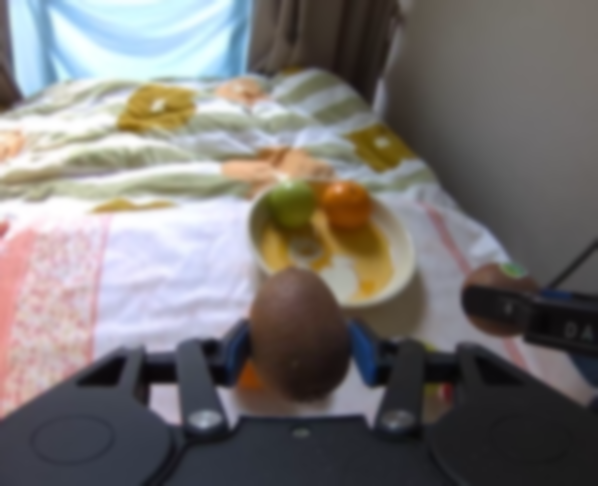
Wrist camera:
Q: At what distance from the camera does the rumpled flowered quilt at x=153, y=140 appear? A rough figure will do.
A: 78 centimetres.
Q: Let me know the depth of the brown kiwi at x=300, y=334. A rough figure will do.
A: 12 centimetres.
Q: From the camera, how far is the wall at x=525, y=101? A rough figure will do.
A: 70 centimetres.
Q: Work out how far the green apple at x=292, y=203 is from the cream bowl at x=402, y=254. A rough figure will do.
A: 14 centimetres.
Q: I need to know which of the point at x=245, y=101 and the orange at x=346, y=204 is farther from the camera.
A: The point at x=245, y=101.
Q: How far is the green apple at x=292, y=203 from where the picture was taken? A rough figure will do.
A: 37 centimetres.
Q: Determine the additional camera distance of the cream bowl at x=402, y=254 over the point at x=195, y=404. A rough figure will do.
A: 31 centimetres.
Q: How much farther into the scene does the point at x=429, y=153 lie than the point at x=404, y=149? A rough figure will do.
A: 23 centimetres.
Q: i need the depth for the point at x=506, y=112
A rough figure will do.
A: 77 centimetres.
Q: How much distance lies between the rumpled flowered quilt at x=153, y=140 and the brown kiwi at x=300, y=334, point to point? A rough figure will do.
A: 83 centimetres.
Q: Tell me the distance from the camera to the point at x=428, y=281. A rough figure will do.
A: 38 centimetres.
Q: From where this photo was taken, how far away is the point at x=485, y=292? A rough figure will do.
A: 14 centimetres.
